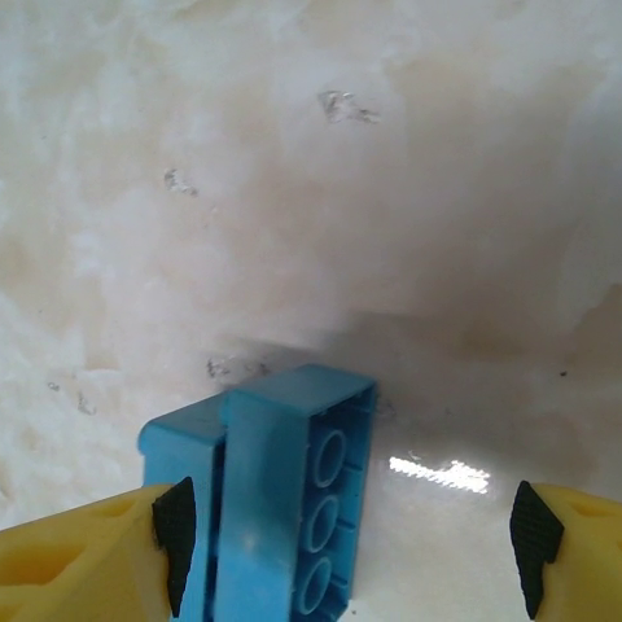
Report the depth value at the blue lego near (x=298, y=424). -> 101 millimeters
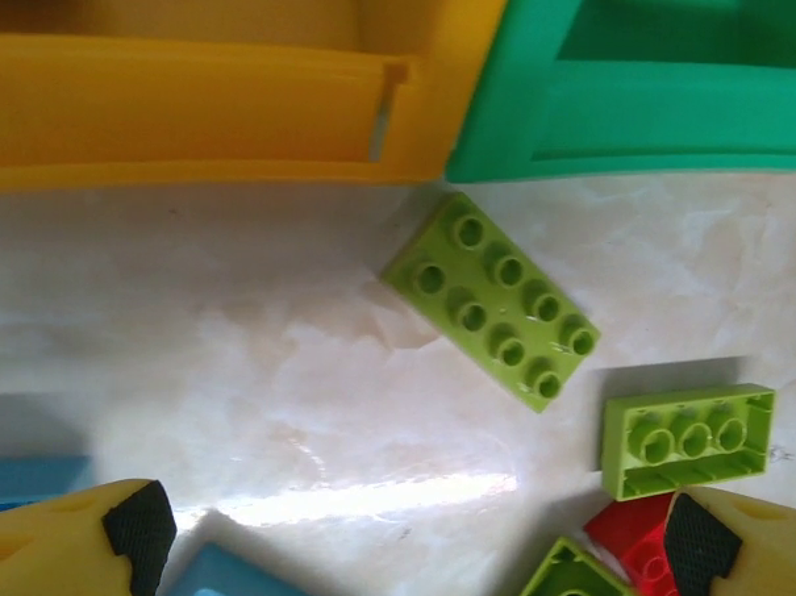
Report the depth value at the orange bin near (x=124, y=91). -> 81 millimeters
